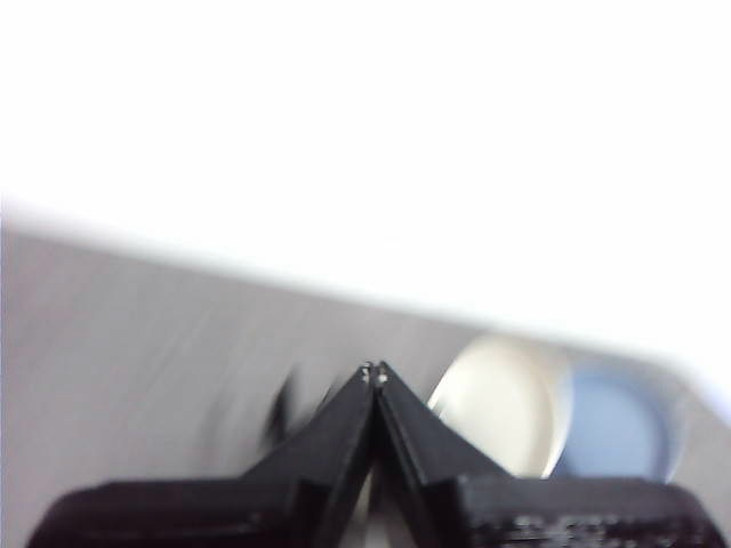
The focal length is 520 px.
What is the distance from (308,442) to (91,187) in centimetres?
78.1

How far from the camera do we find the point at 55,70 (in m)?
0.61

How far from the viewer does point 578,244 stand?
33.26 inches

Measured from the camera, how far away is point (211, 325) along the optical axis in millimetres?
685

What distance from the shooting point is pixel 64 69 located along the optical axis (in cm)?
60.5

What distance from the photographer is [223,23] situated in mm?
576

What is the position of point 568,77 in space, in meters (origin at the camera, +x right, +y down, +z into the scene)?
(0.252, -0.257, 0.678)

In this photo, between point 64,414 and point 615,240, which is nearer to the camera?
point 64,414

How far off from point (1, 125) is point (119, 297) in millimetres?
267

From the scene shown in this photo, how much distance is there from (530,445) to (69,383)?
0.48 meters

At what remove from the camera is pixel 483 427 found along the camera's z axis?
0.60 m

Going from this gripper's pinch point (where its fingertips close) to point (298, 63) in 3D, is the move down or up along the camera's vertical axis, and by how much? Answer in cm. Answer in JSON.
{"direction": "up", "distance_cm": 27.7}

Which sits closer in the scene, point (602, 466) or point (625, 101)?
point (602, 466)

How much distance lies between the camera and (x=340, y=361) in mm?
716

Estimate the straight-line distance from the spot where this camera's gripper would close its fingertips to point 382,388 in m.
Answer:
0.02

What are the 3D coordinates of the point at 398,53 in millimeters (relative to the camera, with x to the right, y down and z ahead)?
(29, -264, 620)

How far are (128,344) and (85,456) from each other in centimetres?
15.7

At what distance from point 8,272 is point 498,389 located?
0.61 metres

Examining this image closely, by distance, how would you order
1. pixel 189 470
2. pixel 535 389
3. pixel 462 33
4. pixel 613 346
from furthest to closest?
1. pixel 613 346
2. pixel 462 33
3. pixel 535 389
4. pixel 189 470

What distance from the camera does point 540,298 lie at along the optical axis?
2.934ft

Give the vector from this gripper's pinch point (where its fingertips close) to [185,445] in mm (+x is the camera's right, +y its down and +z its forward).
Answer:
(-189, 146, 392)

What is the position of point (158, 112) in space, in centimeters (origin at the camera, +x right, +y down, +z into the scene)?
(-26.9, -20.3, 65.1)

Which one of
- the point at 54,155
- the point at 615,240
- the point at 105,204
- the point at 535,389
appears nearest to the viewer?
the point at 535,389

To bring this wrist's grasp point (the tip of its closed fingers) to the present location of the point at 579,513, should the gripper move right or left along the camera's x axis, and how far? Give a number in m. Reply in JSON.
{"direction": "right", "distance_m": 0.021}

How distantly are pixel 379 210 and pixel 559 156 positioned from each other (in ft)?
0.89

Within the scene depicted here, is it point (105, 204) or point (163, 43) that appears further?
point (105, 204)

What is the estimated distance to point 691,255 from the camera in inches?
34.40
